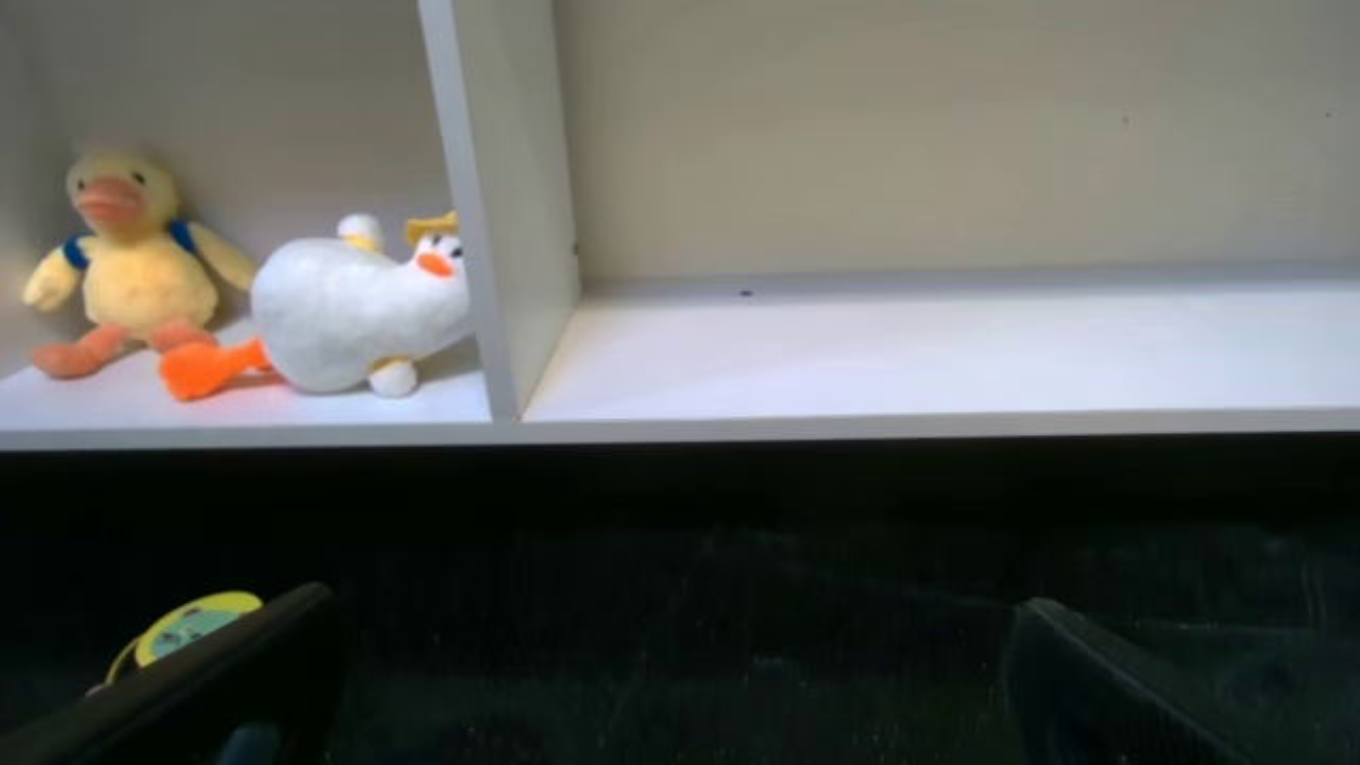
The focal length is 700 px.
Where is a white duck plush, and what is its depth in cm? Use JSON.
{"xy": [355, 311], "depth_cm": 32.4}
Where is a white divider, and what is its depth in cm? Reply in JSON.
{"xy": [489, 35], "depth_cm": 29.7}
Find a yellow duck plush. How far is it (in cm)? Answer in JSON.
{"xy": [149, 285], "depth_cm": 40.2}
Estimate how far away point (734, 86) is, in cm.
42.6
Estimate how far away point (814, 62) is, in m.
0.420
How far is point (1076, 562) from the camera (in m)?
0.324
